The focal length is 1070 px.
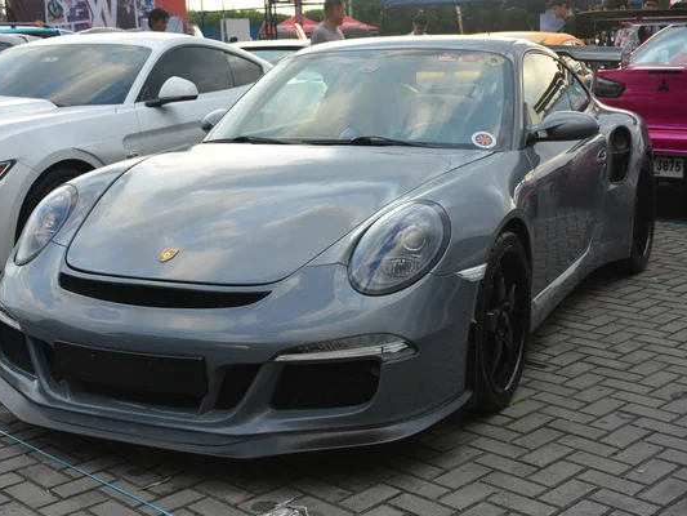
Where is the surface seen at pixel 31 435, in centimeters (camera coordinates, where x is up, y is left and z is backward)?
(-65, 114, -390)

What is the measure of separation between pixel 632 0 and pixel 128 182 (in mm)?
19610

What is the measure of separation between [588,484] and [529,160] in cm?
154

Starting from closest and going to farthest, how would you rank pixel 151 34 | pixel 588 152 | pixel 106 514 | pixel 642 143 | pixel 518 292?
pixel 106 514 → pixel 518 292 → pixel 588 152 → pixel 642 143 → pixel 151 34

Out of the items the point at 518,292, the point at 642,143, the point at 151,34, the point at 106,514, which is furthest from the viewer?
the point at 151,34

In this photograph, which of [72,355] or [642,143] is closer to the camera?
[72,355]

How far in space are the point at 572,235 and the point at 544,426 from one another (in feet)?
4.47

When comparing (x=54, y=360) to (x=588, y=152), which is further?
(x=588, y=152)

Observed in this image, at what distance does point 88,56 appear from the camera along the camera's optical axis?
7.06m

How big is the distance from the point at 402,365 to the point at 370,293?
0.26 metres

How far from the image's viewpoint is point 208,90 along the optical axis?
7.64 meters

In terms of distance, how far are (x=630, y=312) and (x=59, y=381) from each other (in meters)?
3.24

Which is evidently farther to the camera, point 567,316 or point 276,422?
point 567,316

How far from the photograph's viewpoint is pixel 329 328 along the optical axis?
3.36 m

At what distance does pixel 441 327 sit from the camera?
3.53 metres

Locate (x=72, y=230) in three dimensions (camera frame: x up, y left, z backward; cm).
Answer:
(10, 101, -397)

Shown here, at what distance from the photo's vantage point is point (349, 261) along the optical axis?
3549 mm

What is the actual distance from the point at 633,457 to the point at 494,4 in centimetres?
2188

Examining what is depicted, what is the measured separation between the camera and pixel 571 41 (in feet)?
48.6

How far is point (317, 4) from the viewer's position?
929 inches

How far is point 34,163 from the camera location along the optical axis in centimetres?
588

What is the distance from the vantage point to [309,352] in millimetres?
3339

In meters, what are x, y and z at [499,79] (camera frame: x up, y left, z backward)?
(0.80, -0.70, -4.78)
